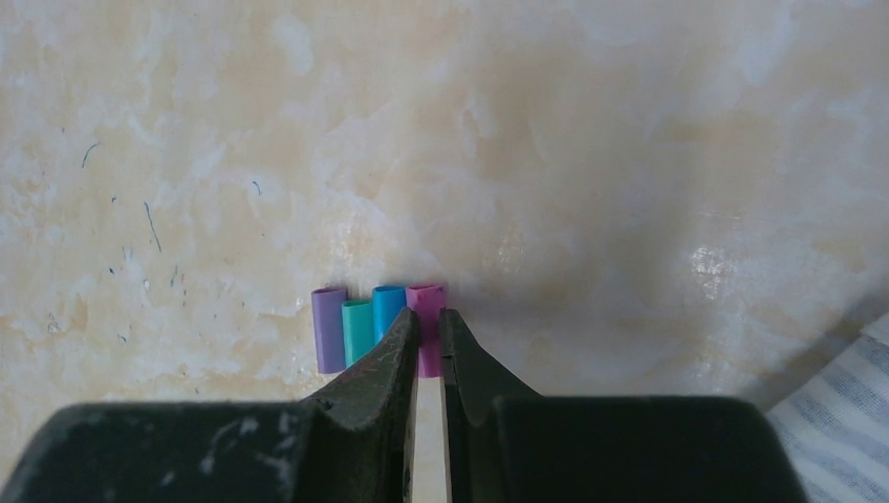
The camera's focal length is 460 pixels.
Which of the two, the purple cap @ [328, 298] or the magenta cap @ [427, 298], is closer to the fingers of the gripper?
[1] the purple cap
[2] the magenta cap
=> 2
